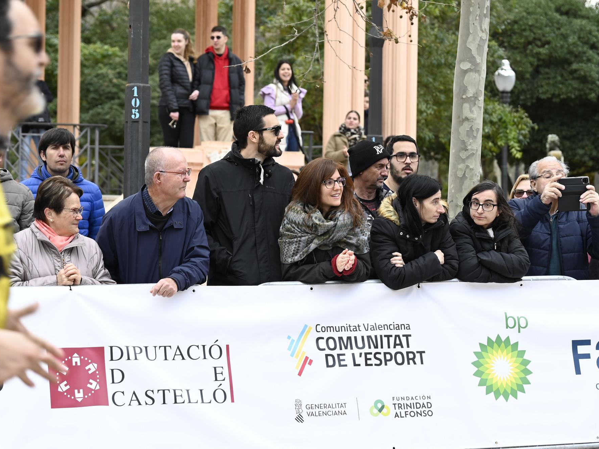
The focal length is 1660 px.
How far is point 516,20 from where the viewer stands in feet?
207

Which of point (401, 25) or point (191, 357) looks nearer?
point (191, 357)

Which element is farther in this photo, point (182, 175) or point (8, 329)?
point (182, 175)

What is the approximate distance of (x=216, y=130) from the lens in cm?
2587

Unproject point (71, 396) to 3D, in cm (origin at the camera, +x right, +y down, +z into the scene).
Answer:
(-131, 100, 962)

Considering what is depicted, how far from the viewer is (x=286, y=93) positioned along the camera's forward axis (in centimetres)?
2398

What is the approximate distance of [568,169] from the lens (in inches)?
593

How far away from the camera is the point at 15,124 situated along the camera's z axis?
461 centimetres

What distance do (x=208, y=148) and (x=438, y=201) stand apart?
14.7 m

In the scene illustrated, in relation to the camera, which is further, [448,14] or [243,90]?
[448,14]

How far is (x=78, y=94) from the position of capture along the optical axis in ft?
120

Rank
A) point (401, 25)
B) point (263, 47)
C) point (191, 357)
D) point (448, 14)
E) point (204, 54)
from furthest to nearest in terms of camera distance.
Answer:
point (263, 47) > point (448, 14) > point (401, 25) > point (204, 54) > point (191, 357)

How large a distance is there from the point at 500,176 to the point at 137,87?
209 feet

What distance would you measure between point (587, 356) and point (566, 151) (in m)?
56.1

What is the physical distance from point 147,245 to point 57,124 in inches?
765

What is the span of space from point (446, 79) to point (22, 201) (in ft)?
107

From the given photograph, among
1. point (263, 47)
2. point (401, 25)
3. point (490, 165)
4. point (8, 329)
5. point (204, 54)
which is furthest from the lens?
point (490, 165)

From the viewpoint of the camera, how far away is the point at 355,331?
35.3ft

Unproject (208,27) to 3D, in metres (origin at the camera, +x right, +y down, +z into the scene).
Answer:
(-1.95, -4.21, 35.51)

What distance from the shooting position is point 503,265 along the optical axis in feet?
37.0

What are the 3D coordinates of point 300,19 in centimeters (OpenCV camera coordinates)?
(3, -492, 3980)

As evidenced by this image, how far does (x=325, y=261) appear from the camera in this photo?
10842 millimetres

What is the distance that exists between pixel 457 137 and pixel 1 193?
1239cm
